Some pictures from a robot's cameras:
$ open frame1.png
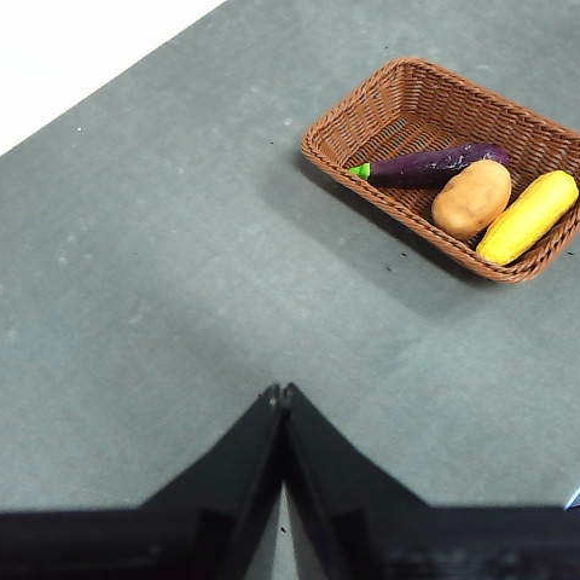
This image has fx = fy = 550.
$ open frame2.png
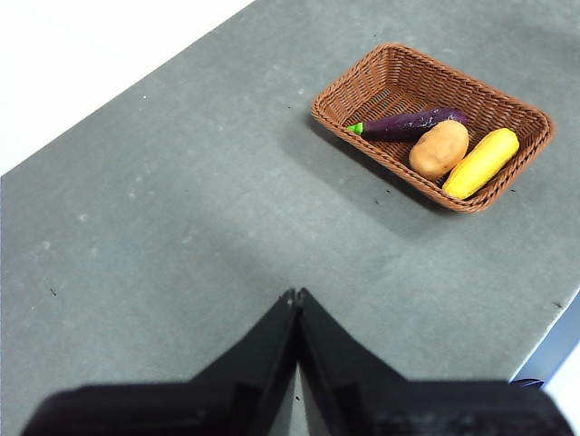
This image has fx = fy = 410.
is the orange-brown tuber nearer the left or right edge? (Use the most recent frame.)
right
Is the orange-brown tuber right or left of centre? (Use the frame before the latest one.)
right
